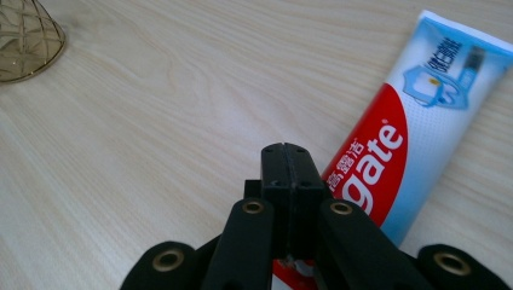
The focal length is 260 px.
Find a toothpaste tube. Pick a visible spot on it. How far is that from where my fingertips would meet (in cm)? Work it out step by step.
Where the fingertips would meet: at (276, 160), depth ≈ 11.2 cm
Toothpaste tube: at (381, 173), depth ≈ 11.7 cm
Ahead = object depth - fingertip depth = 11.7 - 11.2 = 0.5 cm
Right of the fingertips ≈ 4.7 cm
Down from the fingertips ≈ 0.6 cm
Total distance = √(ahead² + right² + down²) = √(0.5² + 4.7² + 0.6²) = 4.8 cm
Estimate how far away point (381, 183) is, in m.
0.115
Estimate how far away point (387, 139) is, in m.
0.121
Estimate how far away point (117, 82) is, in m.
0.196
